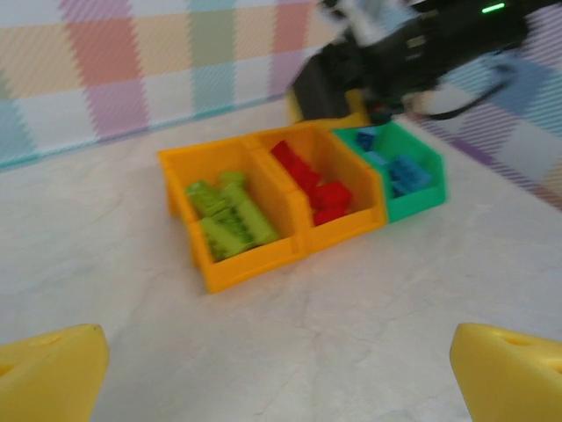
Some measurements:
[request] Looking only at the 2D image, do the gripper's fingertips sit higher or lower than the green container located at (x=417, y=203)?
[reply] lower
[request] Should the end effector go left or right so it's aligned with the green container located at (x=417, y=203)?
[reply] right
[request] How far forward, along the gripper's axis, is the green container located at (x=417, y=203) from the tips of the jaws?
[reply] 35.8 cm
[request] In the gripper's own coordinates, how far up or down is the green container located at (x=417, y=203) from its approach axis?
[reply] 12.3 cm down
